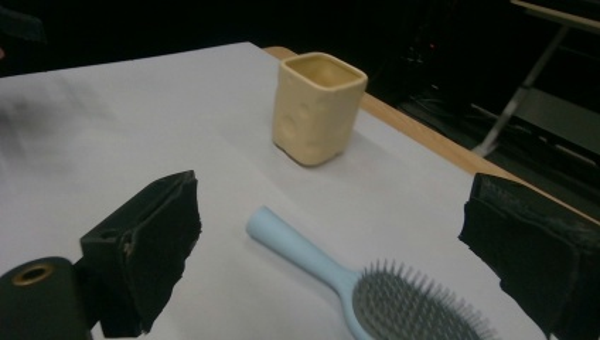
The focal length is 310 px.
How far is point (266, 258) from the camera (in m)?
0.284
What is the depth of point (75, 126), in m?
0.379
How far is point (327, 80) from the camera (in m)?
0.398
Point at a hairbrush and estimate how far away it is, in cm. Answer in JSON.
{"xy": [354, 284], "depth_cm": 25.7}
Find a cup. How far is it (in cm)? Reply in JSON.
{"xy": [319, 106], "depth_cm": 32.8}
